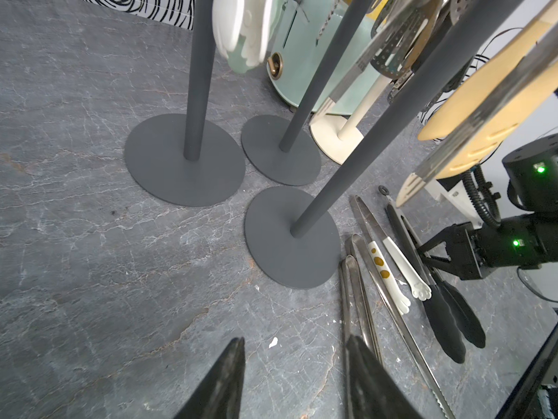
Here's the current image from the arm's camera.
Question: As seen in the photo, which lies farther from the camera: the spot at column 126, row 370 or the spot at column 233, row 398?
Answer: The spot at column 126, row 370.

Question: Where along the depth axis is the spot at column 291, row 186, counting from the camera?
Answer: 35.4 centimeters.

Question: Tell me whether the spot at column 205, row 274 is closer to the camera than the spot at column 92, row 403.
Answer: No.

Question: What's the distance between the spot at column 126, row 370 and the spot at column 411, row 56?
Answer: 36.9 centimeters.

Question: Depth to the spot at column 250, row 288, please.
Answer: 25.9 centimeters.

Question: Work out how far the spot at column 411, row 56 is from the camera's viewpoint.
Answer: 23.0 centimeters.

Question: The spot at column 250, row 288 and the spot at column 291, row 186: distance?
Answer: 15.6 centimeters.

